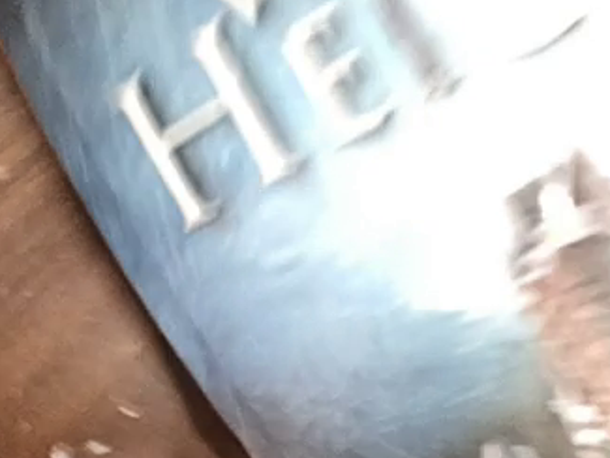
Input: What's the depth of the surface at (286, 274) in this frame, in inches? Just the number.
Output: 3.6
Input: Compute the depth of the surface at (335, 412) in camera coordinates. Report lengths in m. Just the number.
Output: 0.094
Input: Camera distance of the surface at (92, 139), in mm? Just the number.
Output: 97
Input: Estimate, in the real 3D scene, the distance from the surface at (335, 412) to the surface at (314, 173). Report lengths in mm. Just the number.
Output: 37
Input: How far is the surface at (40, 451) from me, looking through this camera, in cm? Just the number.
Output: 10.8
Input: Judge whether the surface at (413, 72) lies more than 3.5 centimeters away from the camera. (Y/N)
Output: Y.
